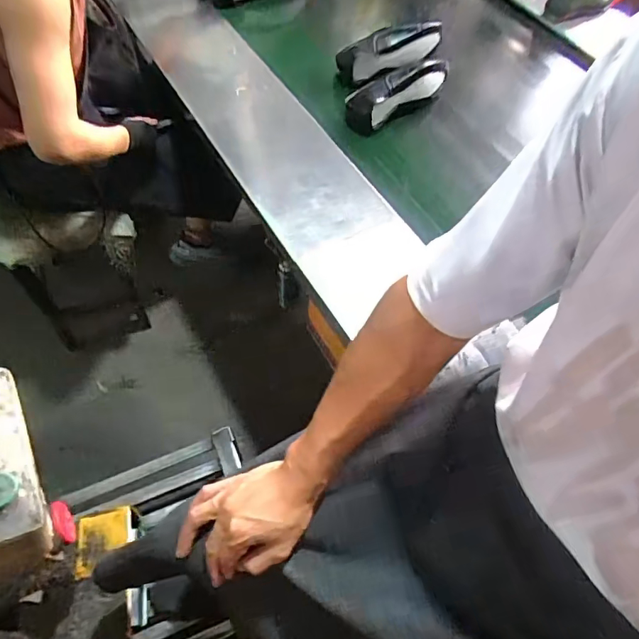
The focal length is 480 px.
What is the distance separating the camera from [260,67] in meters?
1.078

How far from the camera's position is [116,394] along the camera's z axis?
1435mm

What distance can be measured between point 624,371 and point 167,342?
1375mm

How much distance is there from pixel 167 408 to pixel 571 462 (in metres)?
1.290

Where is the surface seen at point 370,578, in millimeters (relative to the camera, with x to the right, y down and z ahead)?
(58, 290, 543)

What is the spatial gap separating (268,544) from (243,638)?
1.922 ft

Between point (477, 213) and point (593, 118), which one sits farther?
point (477, 213)

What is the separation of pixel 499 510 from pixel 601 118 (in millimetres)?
428

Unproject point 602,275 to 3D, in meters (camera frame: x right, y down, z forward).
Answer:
(0.174, -0.027, 0.298)

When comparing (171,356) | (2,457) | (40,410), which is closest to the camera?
(2,457)

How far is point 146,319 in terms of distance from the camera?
59.13 inches

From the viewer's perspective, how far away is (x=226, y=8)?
1.361m

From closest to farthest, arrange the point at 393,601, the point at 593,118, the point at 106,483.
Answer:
1. the point at 593,118
2. the point at 393,601
3. the point at 106,483

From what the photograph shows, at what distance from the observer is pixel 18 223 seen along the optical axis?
108.0 cm

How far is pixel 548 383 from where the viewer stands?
0.365 meters

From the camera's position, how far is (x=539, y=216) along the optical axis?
323 millimetres

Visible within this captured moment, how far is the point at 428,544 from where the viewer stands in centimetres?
55.0

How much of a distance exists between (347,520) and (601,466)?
0.933 feet

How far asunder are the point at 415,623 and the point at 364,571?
74mm

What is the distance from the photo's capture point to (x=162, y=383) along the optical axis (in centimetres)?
148.9

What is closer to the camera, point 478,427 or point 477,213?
point 477,213

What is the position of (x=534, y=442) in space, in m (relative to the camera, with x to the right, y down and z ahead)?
(0.174, 0.100, 0.391)

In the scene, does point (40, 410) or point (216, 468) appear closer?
point (216, 468)
